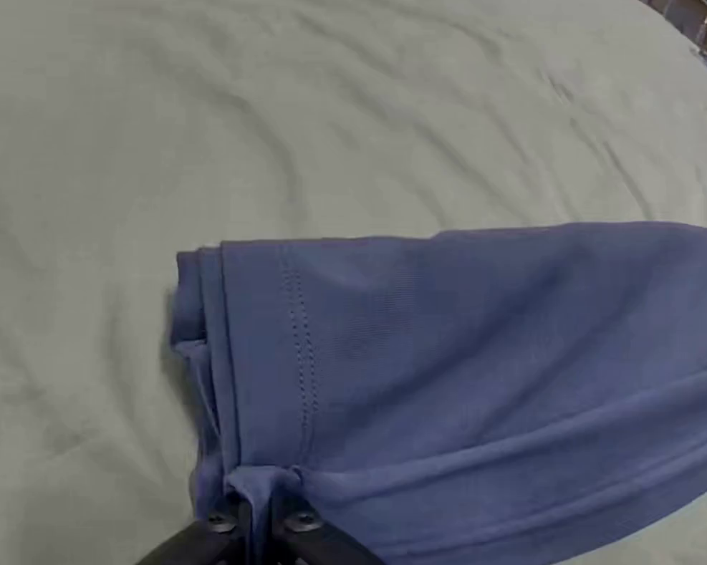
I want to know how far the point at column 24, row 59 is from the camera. 20 centimeters
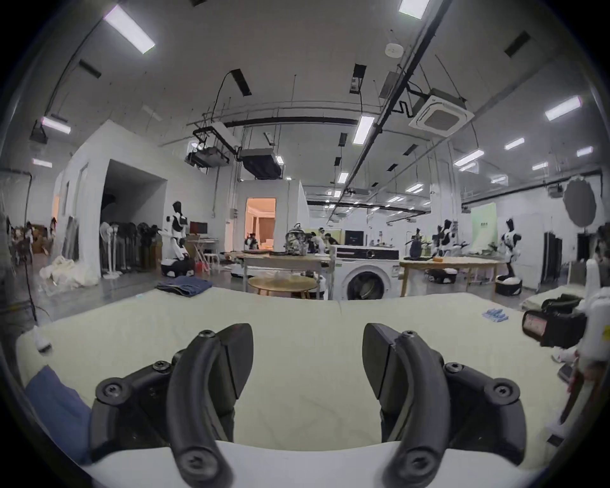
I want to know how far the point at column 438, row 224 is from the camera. 568 centimeters
